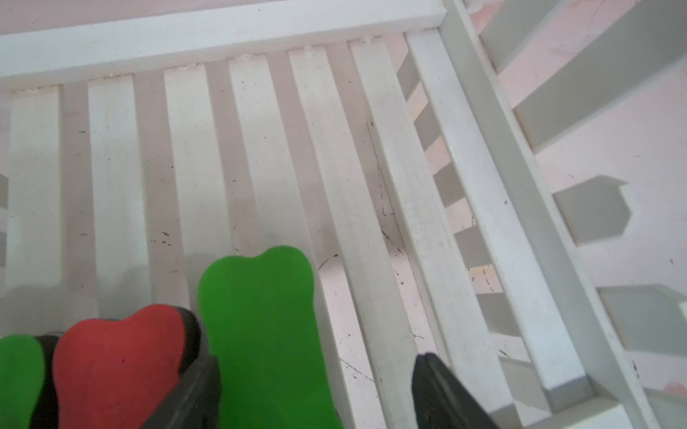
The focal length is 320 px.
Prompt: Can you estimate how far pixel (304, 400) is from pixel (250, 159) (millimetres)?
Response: 88

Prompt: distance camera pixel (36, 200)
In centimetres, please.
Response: 11.7

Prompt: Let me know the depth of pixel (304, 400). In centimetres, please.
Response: 10.1

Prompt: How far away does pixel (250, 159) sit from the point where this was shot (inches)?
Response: 5.4

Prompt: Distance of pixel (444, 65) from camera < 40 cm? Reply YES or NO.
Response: YES

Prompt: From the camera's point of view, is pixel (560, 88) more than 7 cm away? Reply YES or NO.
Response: YES

